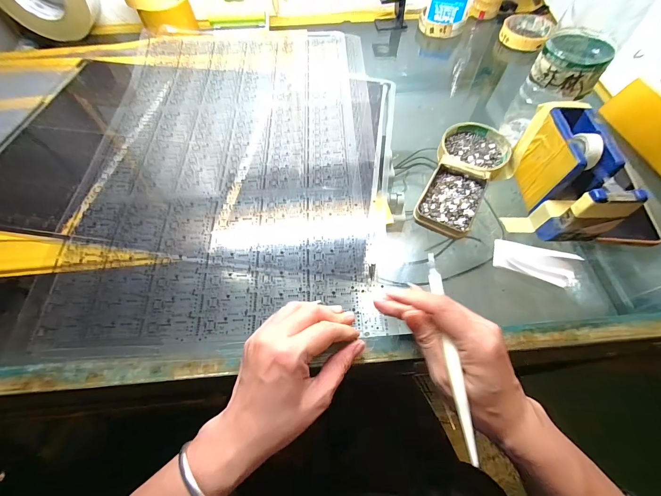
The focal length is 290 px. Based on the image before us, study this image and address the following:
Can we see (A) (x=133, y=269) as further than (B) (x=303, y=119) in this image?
No

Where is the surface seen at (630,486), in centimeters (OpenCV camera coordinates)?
(119.3, 94.9, 116.1)

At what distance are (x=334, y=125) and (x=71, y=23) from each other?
0.53 meters

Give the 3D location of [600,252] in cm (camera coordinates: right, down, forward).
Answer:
(46.0, 0.8, 49.7)

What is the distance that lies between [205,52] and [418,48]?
411mm

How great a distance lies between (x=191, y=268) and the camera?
0.30m

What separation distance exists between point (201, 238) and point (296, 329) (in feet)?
0.53

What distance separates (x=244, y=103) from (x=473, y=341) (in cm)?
42.4

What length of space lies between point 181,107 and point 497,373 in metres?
0.50

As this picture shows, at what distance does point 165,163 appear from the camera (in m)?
0.37

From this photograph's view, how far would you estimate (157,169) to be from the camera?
36.5 centimetres

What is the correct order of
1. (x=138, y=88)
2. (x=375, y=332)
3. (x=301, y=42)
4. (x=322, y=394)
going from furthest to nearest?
(x=301, y=42)
(x=138, y=88)
(x=375, y=332)
(x=322, y=394)

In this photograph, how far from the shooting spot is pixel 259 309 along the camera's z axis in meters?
0.29

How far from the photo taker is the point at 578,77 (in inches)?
11.81

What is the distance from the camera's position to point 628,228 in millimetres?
460

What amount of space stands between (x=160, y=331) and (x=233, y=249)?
10.2 cm

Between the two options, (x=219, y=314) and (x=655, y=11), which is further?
(x=655, y=11)

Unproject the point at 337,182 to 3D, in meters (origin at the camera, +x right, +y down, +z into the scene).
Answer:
(0.008, -0.079, 0.349)

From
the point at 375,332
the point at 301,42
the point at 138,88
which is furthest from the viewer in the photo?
the point at 301,42

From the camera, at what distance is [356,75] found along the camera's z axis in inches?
18.06

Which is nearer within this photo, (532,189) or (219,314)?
(219,314)

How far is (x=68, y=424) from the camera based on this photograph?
37.6 cm

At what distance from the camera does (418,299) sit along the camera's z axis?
0.22 metres
